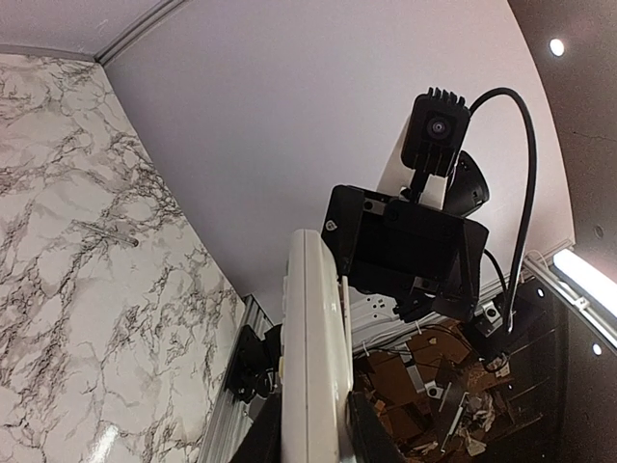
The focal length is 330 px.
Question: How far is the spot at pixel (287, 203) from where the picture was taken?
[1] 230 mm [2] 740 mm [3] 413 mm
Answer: 2

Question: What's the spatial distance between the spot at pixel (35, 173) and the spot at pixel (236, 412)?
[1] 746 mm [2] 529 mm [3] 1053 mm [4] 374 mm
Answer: 2

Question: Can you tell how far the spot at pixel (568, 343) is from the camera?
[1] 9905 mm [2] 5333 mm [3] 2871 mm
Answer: 3

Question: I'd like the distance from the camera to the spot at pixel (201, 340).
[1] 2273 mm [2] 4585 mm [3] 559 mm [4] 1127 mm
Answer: 3

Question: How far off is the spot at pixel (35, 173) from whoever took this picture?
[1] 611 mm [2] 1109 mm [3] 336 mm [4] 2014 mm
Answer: 3

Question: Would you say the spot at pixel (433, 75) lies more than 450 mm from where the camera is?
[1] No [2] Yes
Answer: 2

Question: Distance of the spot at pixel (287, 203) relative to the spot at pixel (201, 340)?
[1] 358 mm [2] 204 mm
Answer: 1

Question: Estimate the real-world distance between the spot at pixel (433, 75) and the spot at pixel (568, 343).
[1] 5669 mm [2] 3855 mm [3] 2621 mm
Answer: 2

